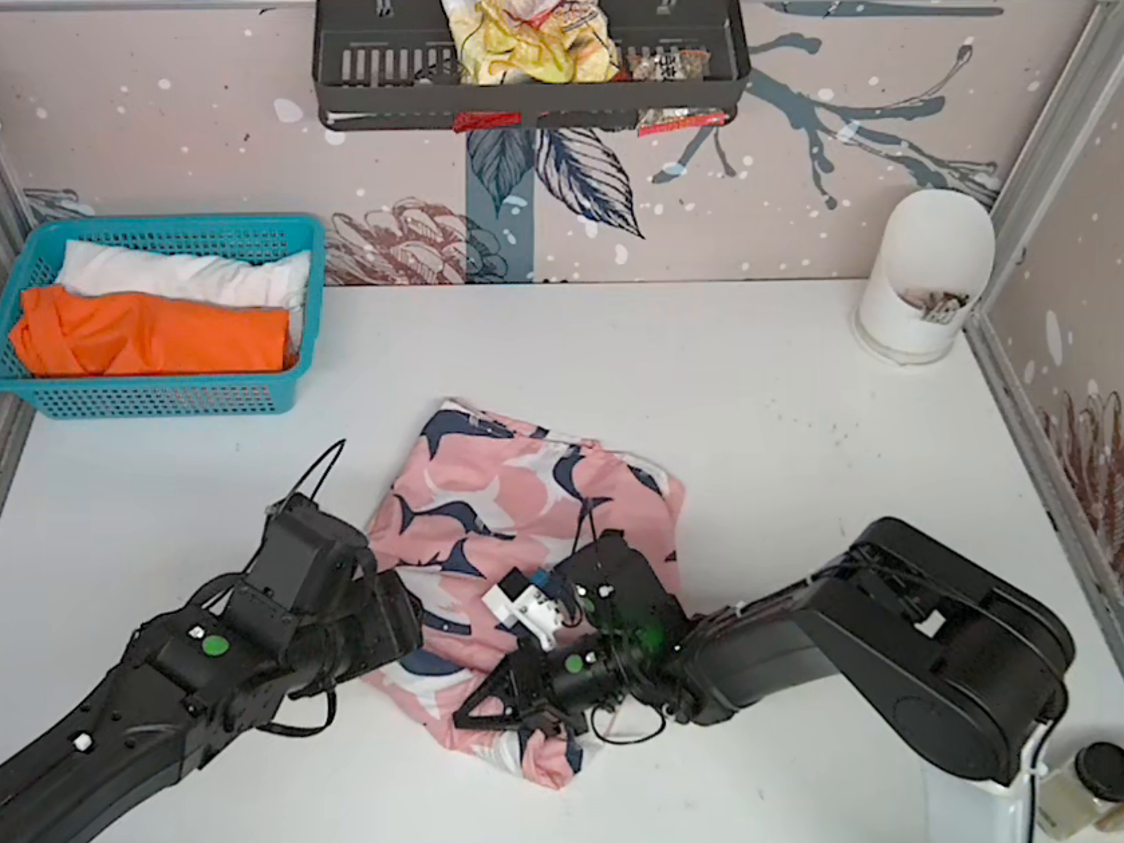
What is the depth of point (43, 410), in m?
1.097
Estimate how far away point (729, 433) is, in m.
1.090
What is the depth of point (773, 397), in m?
1.131
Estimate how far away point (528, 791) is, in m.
0.825
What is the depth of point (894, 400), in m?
1.134
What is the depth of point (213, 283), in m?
1.157
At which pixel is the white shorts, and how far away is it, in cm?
(280, 286), 113.9 cm
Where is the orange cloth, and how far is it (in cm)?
(55, 330), 108.1 cm
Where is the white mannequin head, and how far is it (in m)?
(938, 243), 1.121 m
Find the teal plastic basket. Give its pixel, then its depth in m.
(182, 315), 1.118 m
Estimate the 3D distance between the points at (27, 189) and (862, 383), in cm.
102.1
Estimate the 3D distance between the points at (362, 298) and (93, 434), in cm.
36.4
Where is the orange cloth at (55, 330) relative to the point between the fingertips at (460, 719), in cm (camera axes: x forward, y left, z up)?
20.7, 45.0, 35.7
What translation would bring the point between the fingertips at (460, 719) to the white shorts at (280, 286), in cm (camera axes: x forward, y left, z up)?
26.4, 21.1, 41.1
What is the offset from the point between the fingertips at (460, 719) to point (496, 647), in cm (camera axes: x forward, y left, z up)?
4.4, -3.4, 5.1
